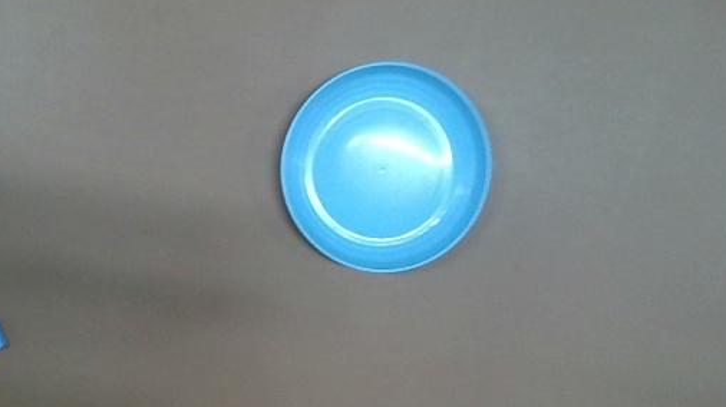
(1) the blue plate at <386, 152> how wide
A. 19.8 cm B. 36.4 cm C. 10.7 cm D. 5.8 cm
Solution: A
